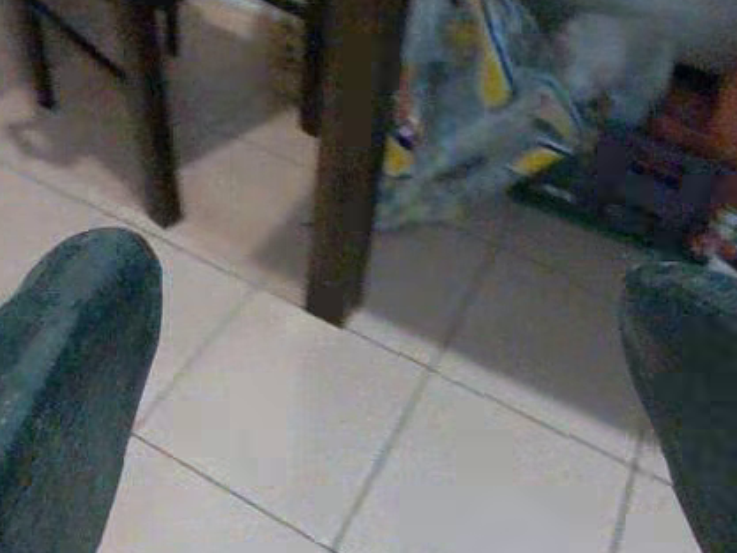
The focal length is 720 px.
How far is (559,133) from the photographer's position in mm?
1061

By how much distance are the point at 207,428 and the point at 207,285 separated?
21.9cm

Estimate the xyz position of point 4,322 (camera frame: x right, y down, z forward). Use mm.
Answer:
(-37, 5, 72)

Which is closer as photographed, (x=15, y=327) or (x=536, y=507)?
(x=15, y=327)

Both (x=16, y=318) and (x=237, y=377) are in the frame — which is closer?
(x=16, y=318)

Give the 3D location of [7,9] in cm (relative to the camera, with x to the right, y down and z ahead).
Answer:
(-60.1, -44.5, 115.7)

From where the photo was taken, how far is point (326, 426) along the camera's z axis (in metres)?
0.906

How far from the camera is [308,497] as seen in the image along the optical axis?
0.850 m

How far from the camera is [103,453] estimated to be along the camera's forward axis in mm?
82

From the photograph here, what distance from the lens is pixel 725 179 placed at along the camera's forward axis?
106.4 centimetres

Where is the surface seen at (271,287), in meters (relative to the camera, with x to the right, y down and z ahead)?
(-0.138, 0.014, 1.029)

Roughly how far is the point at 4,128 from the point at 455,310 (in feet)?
2.644

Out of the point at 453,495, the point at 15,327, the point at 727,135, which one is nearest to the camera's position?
the point at 15,327

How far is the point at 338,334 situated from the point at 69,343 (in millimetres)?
923

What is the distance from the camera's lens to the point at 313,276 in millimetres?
949

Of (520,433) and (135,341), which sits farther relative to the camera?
(520,433)

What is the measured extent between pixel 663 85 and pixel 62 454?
119.5cm

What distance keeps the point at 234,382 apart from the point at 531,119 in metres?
0.541

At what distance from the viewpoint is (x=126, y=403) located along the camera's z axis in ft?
0.297

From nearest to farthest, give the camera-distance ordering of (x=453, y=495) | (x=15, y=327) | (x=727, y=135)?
(x=15, y=327) < (x=453, y=495) < (x=727, y=135)

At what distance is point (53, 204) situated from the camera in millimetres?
1082

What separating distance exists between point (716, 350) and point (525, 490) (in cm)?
85.1

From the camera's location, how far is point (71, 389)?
2.76 inches
